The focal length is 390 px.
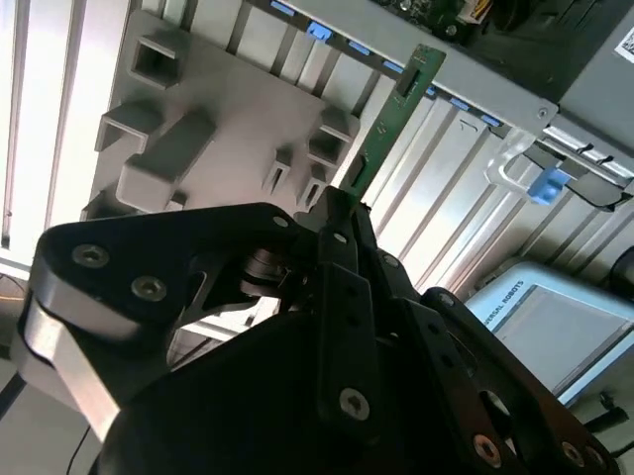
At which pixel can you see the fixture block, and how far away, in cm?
[237,118], 34.7 cm

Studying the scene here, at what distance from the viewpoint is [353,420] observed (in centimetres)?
6.3

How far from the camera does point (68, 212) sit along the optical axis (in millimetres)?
401

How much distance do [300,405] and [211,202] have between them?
1.114ft

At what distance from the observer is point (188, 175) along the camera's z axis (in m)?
0.37

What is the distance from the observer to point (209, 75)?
0.33 metres

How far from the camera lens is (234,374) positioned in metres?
0.07

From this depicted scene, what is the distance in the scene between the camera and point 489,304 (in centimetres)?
42.1

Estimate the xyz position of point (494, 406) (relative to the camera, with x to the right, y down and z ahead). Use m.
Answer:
(0.045, 0.043, 0.098)

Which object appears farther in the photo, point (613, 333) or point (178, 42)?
point (613, 333)

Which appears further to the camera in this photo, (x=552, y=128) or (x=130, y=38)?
(x=130, y=38)

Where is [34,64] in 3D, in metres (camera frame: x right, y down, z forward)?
(-0.237, -0.143, 0.327)

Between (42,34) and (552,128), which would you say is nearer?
(552,128)

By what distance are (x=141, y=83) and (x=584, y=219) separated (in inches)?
17.92

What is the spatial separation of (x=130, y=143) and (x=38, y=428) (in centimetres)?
147.0

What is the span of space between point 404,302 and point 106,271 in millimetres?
71

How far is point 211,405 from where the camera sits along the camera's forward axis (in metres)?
0.06

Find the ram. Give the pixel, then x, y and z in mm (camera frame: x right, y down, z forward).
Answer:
(392, 110), at (30, -49, 153)

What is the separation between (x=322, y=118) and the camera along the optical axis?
32.9 centimetres
